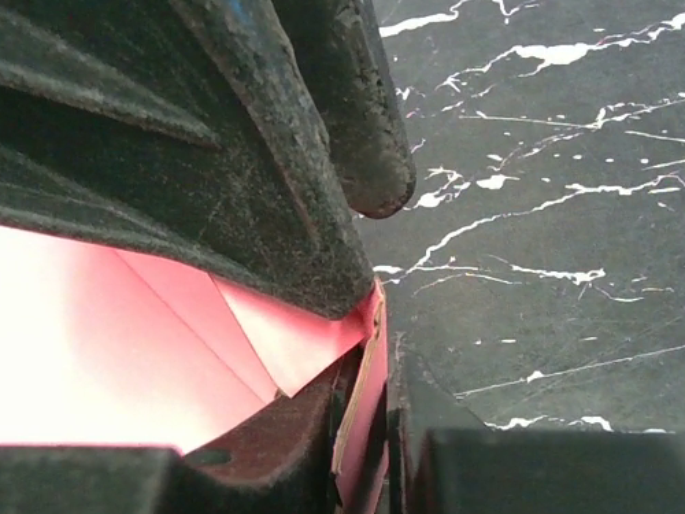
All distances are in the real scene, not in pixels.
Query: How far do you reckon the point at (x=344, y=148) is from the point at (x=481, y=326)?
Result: 8.6 centimetres
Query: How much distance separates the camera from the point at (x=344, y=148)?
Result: 10.4 centimetres
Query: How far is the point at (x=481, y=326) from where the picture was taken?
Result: 16.9 centimetres
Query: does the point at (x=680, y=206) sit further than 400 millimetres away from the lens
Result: No
